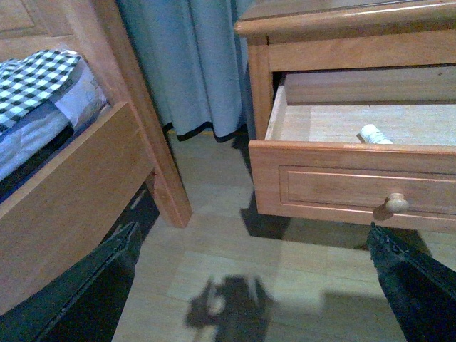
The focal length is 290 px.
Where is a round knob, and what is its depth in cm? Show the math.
Pixel: (396, 204)
Edges: (396, 193), (396, 212)
Apparent span = 212 - 193 = 19 px
True span ~ 2.3 cm
Distance from the camera = focal length * true span / apparent span = 290 * 2.3 / 19 = 35.1 cm
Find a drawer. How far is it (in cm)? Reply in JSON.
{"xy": [314, 170], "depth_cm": 36.1}
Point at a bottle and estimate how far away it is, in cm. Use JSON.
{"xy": [371, 135], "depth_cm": 44.9}
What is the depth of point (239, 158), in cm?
99.8
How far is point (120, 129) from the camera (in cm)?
53.8
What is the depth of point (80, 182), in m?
0.46
